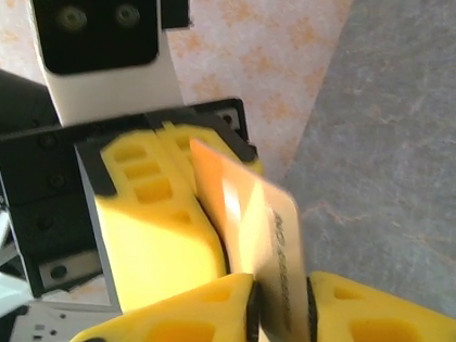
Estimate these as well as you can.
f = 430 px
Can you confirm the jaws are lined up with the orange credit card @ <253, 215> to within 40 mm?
Yes.
